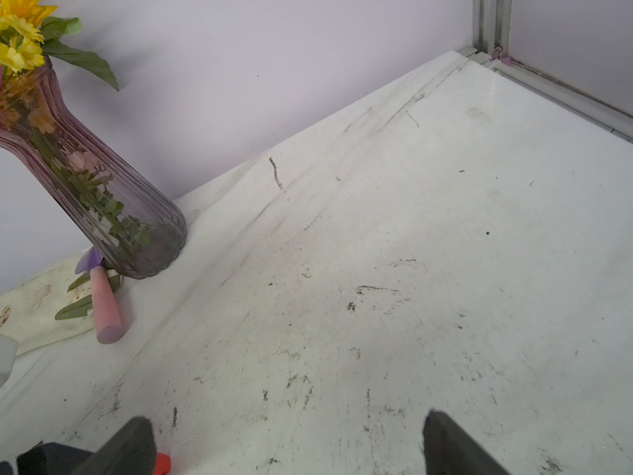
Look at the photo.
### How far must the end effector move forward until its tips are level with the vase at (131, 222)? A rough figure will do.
approx. 27 centimetres

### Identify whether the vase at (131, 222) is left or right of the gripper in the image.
left

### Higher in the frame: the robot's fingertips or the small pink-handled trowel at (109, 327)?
the small pink-handled trowel at (109, 327)

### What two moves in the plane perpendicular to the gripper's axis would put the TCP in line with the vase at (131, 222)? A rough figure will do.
left: 16 centimetres and down: 6 centimetres

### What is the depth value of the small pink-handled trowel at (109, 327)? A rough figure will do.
approx. 35 centimetres

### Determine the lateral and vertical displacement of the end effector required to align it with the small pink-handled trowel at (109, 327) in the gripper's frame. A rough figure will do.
left: 18 centimetres and down: 14 centimetres

